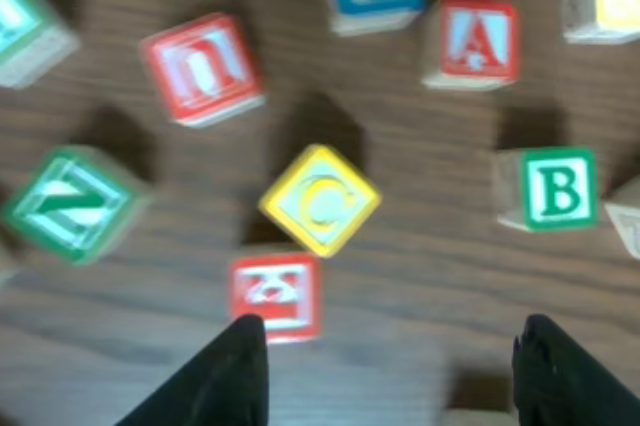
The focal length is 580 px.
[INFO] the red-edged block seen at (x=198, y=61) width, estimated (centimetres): 3
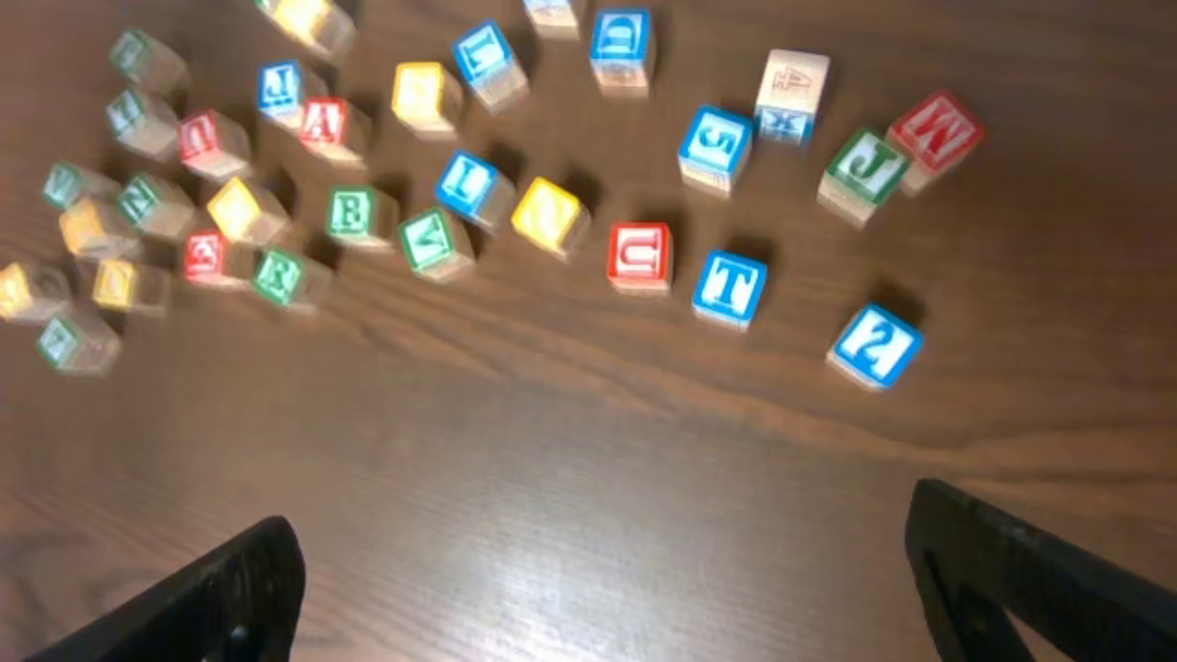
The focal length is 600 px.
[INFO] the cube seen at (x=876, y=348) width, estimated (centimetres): 3
